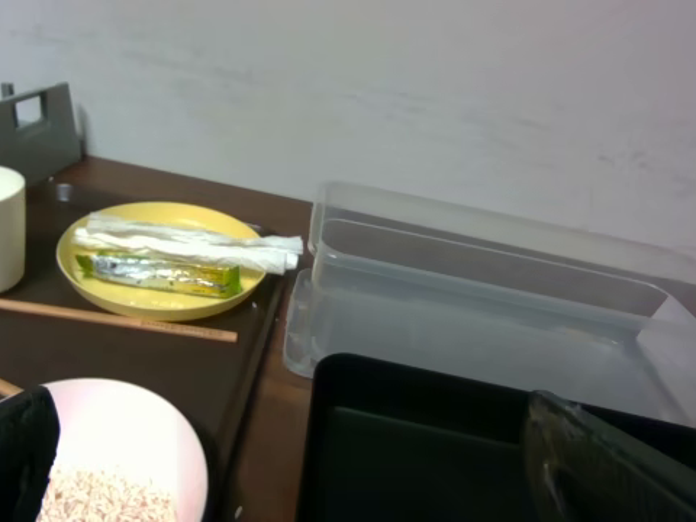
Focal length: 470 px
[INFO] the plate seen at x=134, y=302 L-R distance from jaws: 12.1 cm to the left
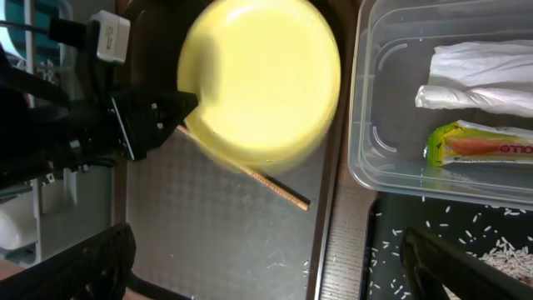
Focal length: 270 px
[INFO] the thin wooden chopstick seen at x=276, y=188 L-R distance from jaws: 1.3 cm to the right
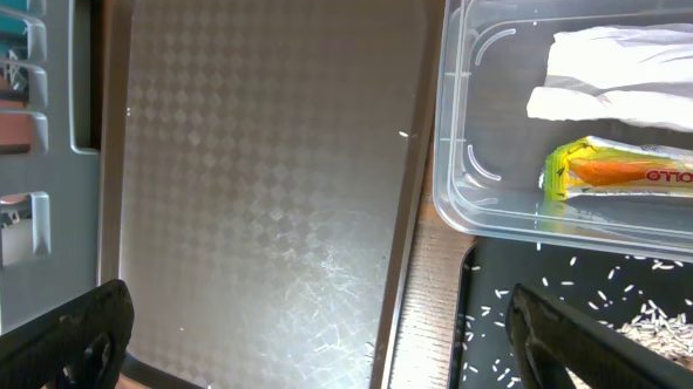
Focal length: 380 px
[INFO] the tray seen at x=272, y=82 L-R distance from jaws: 3.6 cm to the left
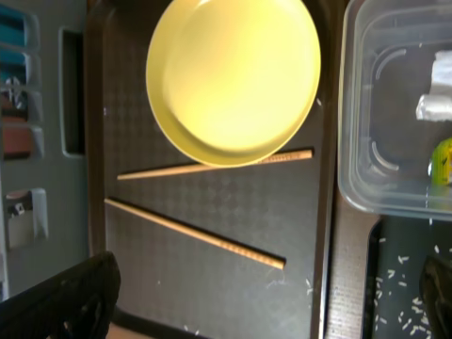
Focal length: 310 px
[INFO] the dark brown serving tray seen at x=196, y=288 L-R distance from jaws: 8.2 cm to the left
